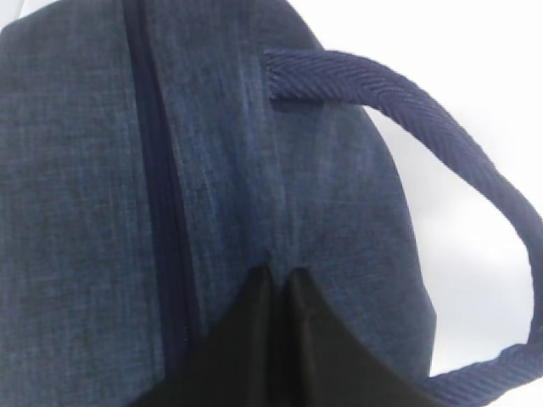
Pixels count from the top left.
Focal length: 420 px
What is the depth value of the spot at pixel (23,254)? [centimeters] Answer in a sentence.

The estimated depth of the spot at pixel (23,254) from the camera is 10.8 centimeters.

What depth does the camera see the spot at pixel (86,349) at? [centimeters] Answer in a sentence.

In this image, the depth of the spot at pixel (86,349) is roughly 10.5 centimeters.

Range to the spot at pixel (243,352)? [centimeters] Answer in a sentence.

In camera coordinates, the spot at pixel (243,352) has a depth of 7.6 centimeters.

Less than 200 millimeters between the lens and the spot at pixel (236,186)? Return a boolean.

True

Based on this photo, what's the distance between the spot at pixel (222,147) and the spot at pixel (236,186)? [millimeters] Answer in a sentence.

From the spot at pixel (222,147) to the spot at pixel (236,186) it is 12 millimeters.

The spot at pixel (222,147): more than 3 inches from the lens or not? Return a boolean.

True

